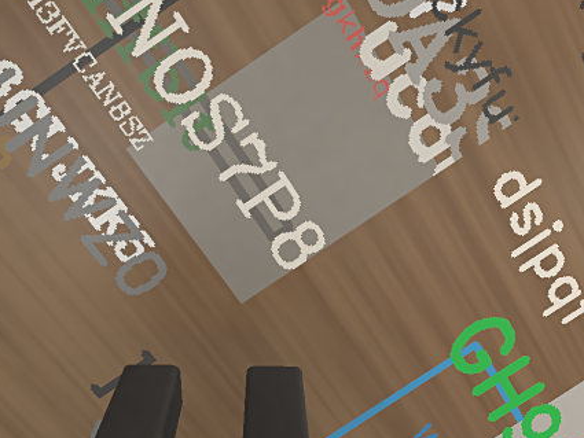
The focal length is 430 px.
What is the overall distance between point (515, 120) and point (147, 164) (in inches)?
4.56

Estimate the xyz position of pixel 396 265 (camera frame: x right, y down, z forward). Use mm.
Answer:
(35, 16, 144)

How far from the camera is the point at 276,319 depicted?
0.142 meters

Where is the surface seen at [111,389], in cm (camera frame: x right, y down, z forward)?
(-5.9, 5.6, 13.8)

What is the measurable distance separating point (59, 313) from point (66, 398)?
30mm

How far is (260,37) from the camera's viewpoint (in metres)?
0.125

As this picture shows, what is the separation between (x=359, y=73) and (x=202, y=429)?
12.8cm

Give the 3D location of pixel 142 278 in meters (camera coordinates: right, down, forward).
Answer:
(-0.047, 0.019, 0.133)

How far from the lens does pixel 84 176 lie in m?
0.125

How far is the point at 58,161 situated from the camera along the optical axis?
0.403ft

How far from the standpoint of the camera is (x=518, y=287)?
152 mm

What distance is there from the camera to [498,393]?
15.9 cm

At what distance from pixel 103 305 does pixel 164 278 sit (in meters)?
0.021

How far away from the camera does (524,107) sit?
0.140 m

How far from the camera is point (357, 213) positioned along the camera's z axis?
0.455 feet

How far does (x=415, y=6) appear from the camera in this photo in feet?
0.423
